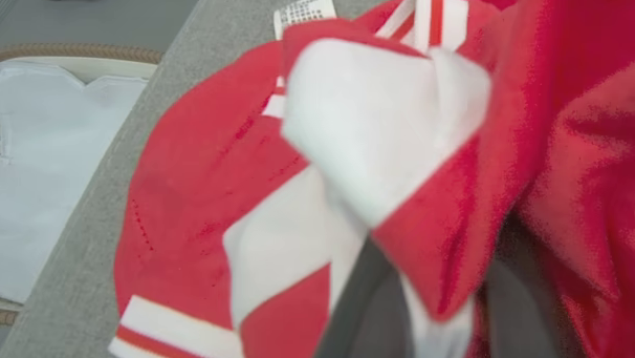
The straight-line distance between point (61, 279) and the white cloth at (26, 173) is 41.2 cm.
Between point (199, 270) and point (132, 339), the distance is 2.5 cm.
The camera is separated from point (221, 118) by 18.2 cm.
